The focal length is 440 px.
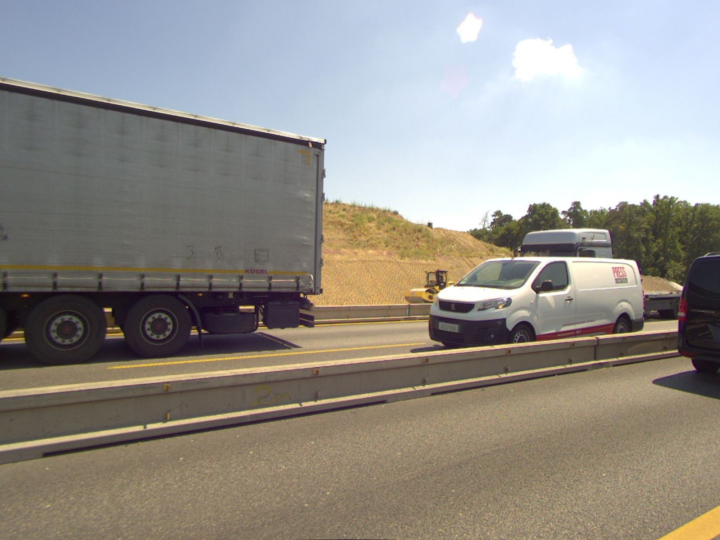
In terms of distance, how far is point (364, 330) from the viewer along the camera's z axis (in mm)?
10908

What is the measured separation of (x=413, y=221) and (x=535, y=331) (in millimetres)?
56855

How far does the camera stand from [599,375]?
22.1 ft

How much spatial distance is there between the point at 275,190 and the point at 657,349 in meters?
6.59

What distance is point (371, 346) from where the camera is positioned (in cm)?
852

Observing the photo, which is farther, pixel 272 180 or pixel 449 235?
pixel 449 235

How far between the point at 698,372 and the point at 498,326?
2977mm

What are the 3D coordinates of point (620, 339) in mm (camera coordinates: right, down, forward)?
(4649, 1190, 8005)

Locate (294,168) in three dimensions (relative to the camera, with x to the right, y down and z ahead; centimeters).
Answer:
(-127, -189, 850)

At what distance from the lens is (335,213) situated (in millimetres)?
8889

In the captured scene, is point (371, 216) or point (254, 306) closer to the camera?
point (254, 306)

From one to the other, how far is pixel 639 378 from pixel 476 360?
2.49m

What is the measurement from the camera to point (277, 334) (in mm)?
9752

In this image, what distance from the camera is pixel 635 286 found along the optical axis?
32.9 ft

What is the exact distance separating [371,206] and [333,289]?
57.1 m

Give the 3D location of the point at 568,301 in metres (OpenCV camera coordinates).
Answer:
(4.01, 0.59, 8.61)

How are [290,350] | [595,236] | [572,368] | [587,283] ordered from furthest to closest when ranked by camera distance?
[595,236], [587,283], [290,350], [572,368]

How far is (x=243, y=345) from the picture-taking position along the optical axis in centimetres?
827

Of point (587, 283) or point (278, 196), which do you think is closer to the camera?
point (278, 196)

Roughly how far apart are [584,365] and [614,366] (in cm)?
55

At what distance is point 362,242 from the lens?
54.5 meters

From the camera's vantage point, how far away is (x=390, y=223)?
62.6 metres

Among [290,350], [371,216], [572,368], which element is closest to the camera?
[572,368]
